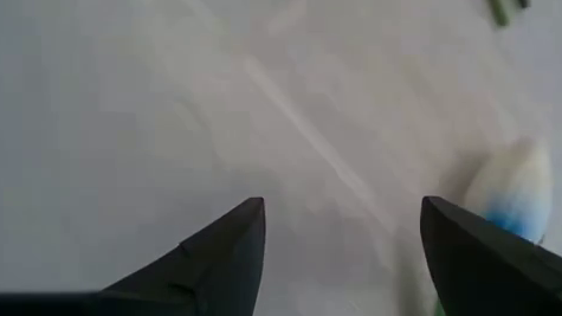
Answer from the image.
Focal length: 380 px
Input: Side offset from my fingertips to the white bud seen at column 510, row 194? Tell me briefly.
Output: That's 8.5 centimeters to the right.
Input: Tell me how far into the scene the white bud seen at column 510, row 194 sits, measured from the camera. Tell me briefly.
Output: It's 17.6 centimeters away.
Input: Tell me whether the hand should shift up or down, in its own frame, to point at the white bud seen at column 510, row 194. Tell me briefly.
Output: Go down.
